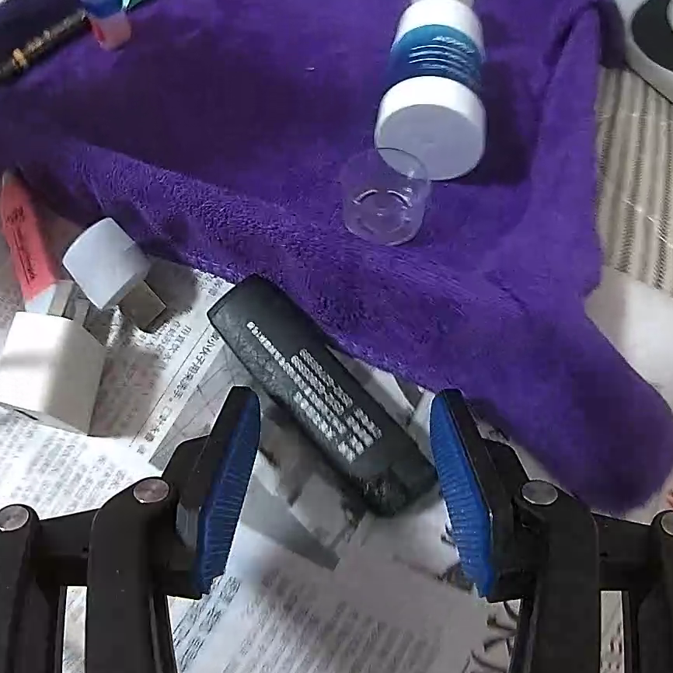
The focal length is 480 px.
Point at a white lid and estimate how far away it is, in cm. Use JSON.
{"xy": [433, 120], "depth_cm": 14.1}
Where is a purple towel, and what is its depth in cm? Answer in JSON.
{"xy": [212, 134], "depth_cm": 17.8}
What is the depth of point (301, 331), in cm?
13.1
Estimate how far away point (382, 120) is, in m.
0.146
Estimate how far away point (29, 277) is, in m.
0.140
